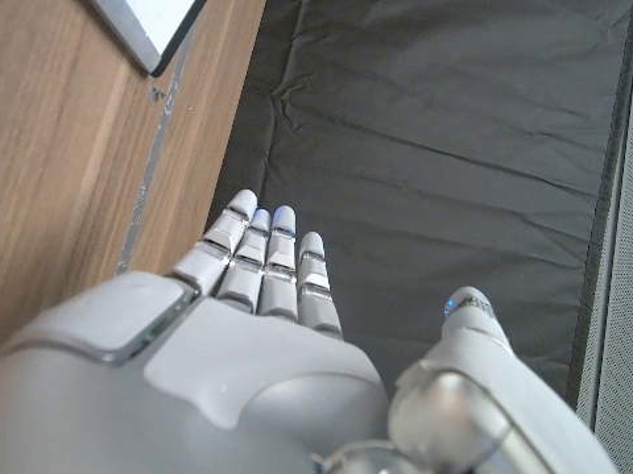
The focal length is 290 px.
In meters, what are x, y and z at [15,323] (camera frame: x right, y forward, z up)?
(-0.170, 0.158, -0.045)

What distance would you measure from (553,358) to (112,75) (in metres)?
0.88

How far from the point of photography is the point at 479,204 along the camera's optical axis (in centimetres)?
64.2

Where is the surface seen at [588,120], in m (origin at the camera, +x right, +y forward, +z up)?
(0.620, 0.699, 0.245)

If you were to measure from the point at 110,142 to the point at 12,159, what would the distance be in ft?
0.25

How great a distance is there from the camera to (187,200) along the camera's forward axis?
0.41 meters

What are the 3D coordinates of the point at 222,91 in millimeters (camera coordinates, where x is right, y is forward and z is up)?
(-143, 445, 203)

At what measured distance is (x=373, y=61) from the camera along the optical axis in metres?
0.62

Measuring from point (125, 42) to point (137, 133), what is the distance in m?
0.07

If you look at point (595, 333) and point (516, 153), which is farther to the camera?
point (595, 333)

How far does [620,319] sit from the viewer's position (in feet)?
3.82

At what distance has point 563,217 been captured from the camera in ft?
2.21

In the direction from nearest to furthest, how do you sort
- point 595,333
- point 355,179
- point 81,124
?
point 81,124, point 355,179, point 595,333

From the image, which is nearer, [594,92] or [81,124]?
[81,124]

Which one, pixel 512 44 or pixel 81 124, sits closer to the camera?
pixel 81 124

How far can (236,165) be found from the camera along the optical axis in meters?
0.56

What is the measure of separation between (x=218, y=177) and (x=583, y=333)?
0.85 m

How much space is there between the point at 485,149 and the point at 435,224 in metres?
0.19

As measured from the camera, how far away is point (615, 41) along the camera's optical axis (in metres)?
0.72

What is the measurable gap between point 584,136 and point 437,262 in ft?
1.48

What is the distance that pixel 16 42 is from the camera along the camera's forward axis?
0.13 m

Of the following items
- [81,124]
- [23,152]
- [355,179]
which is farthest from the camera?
[355,179]

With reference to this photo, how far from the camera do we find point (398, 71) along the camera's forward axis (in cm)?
63.1
